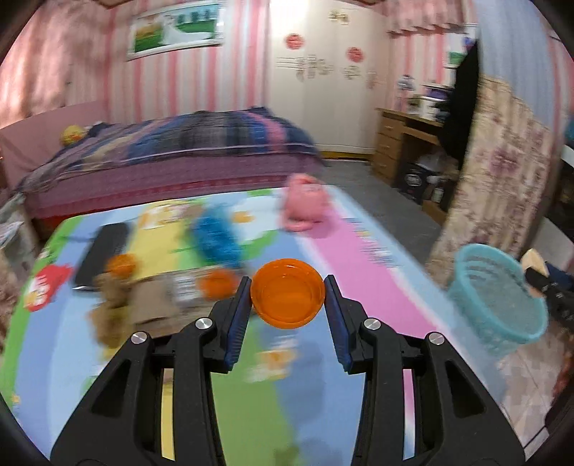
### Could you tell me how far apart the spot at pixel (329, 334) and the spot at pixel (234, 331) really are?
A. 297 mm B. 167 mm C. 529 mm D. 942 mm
B. 167 mm

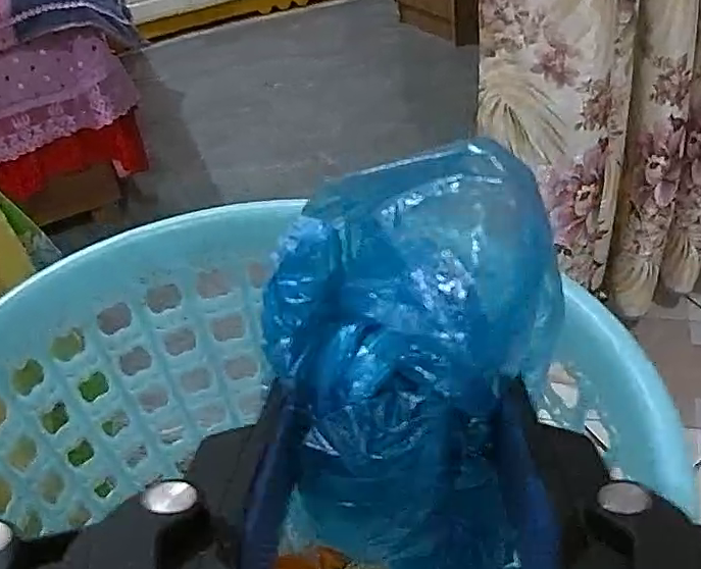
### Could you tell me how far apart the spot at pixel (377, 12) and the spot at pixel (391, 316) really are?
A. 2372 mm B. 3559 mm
A. 2372 mm

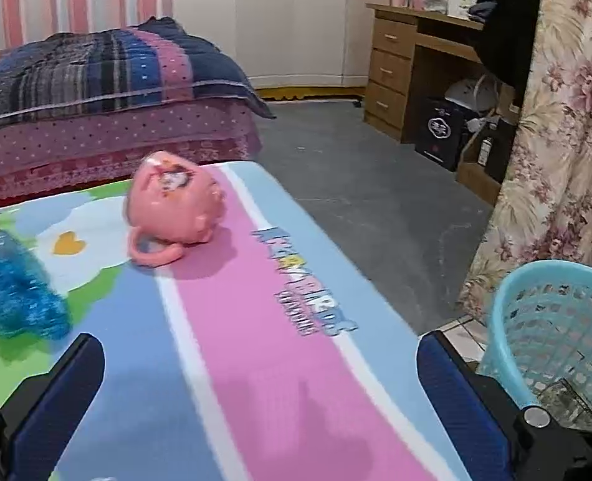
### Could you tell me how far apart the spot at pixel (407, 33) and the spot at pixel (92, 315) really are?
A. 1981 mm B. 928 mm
A. 1981 mm

